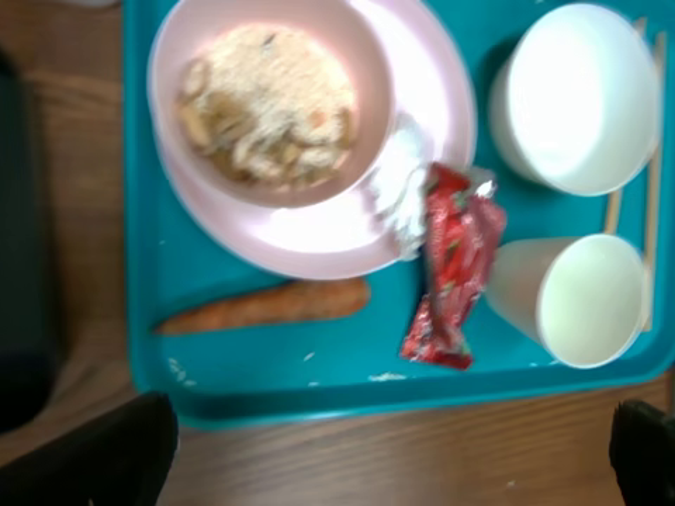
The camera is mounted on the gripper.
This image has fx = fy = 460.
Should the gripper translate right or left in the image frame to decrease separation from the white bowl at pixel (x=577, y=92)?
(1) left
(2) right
2

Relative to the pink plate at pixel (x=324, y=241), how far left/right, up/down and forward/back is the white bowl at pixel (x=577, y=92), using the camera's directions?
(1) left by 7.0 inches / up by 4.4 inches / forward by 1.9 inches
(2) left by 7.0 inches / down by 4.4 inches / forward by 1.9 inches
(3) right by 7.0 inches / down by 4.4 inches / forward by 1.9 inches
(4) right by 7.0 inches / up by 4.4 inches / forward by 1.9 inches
4

